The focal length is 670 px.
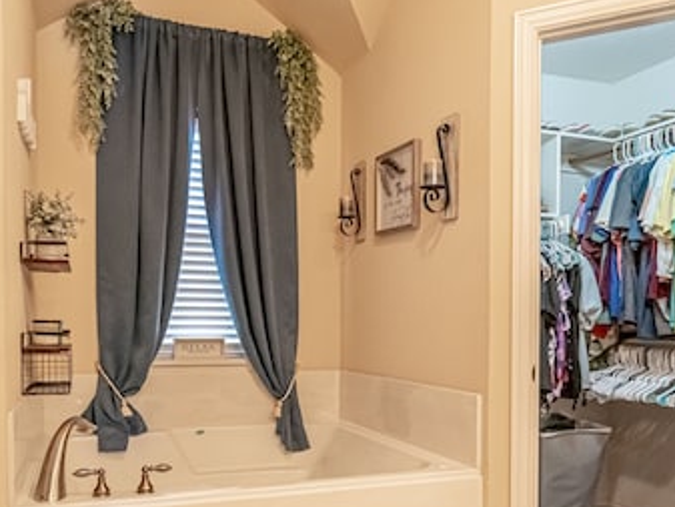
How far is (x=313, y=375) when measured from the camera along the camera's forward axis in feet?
11.3

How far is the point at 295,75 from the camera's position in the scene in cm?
333

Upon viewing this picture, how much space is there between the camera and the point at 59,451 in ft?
7.28

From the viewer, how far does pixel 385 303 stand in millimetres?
2984

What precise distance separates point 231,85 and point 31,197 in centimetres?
112

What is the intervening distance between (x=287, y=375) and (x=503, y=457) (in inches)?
53.1

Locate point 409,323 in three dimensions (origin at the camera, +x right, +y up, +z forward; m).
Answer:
(0.30, -0.29, 2.76)

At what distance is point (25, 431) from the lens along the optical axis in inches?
88.3

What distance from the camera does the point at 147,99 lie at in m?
3.13

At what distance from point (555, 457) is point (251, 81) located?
91.1 inches

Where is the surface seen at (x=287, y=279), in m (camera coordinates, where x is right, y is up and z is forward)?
(-0.24, -0.13, 3.32)

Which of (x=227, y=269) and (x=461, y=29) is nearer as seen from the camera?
(x=461, y=29)

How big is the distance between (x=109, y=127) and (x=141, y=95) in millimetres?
210

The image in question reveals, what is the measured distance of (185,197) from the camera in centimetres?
318

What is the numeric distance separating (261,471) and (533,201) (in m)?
1.87

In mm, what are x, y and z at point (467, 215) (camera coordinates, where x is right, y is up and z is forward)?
(465, 135, 2361)

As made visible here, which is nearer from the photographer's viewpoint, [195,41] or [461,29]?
[461,29]

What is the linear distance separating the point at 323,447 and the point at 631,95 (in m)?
2.64

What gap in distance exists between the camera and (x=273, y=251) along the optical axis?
10.8 ft

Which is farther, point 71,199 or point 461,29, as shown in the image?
point 71,199

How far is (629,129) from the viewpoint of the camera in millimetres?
3392
